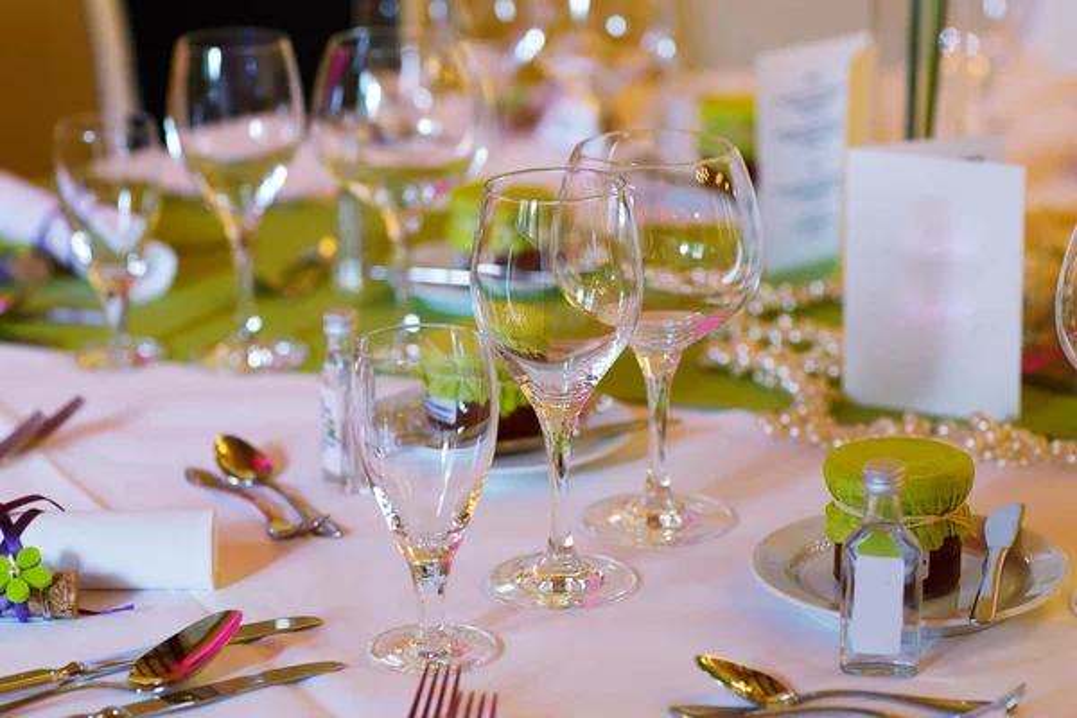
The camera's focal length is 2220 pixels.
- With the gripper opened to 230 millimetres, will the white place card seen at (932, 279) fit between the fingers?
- Yes
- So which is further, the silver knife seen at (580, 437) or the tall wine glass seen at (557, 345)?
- The silver knife
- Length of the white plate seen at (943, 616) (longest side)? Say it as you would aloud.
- One hundred fifty-one millimetres
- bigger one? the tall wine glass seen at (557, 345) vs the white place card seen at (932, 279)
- The tall wine glass
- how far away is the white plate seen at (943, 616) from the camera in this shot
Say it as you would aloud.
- One thousand thirty-nine millimetres
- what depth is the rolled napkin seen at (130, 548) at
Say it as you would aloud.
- One thousand one hundred nineteen millimetres
